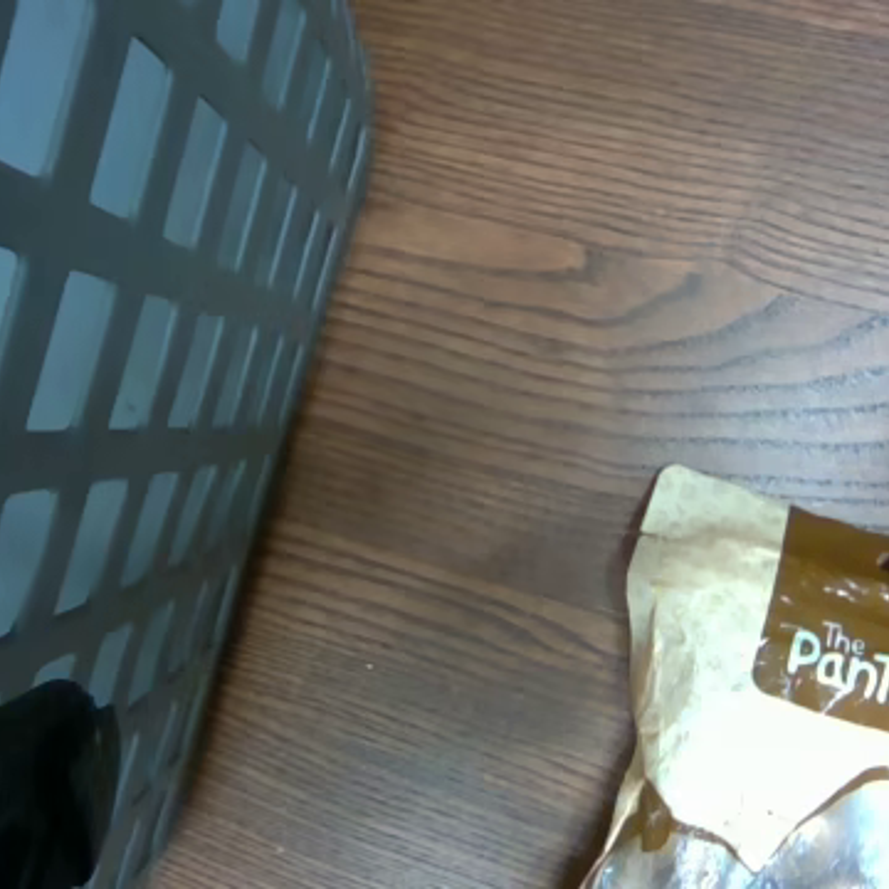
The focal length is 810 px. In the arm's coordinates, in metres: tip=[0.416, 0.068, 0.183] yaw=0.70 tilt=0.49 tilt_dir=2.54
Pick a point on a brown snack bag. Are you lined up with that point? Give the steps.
Brown snack bag: at (811, 618)
Going straight down, the gripper lands at: (558, 553)
Error right in the picture ≈ 0.078 m
Error up in the picture ≈ -0.015 m
Picture right, in the arm's axes = (cos(yaw), sin(yaw)) = (cos(0.70), sin(0.70)) = (0.765, 0.644)
Picture up, in the arm's axes = (-sin(yaw), cos(yaw)) = (-0.644, 0.765)
Move = error right × picture right + error up × picture up = 0.078 × (0.765, 0.644) + (-0.015) × (-0.644, 0.765) = (0.069, 0.039) m
New position = tip + move = (0.416, 0.068) + (0.069, 0.039) = (0.485, 0.107) m
Length of the move = √(0.069² + 0.039²) = 0.079 m
Lined up (within 0.02 m)? 0.079 ≥ 0.02, so no
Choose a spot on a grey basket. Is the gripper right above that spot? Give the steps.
Grey basket: at (30, 186)
Going straight down, the gripper lands at: (558, 553)
Error right in the picture ≈ -0.066 m
Error up in the picture ≈ 0.070 m
Picture right, in the arm's axes = (cos(yaw), sin(yaw)) = (cos(0.70), sin(0.70)) = (0.765, 0.644)
Picture up, in the arm's axes = (-sin(yaw), cos(yaw)) = (-0.644, 0.765)
Move = error right × picture right + error up × picture up = -0.066 × (0.765, 0.644) + 0.070 × (-0.644, 0.765) = (-0.096, 0.011) m
New position = tip + move = (0.416, 0.068) + (-0.096, 0.011) = (0.320, 0.079) m
Length of the move = √((-0.096)² + 0.011²) = 0.097 m
Lined up (within 0.02 m)? 0.097 ≥ 0.02, so no
